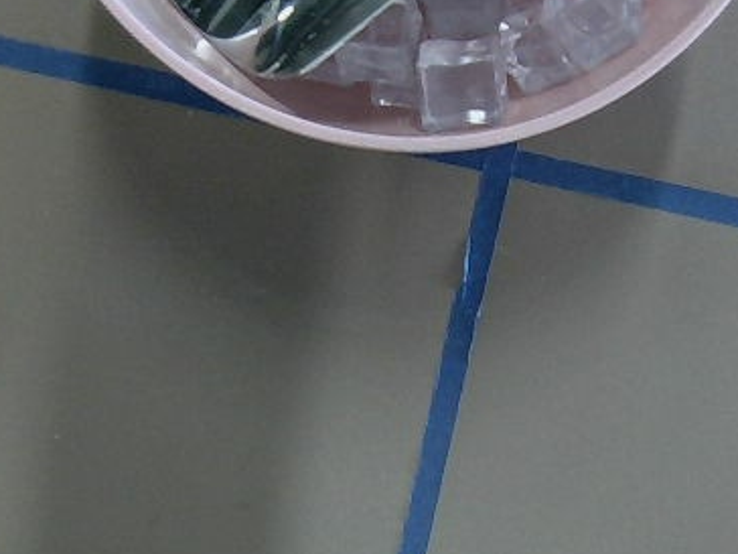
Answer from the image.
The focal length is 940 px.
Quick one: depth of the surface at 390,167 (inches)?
13.1 inches
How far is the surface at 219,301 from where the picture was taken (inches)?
13.3 inches
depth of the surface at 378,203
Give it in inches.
13.1 inches
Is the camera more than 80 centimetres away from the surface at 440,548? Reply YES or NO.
NO
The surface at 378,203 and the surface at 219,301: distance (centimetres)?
6.6 centimetres
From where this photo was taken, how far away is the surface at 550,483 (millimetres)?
329 millimetres
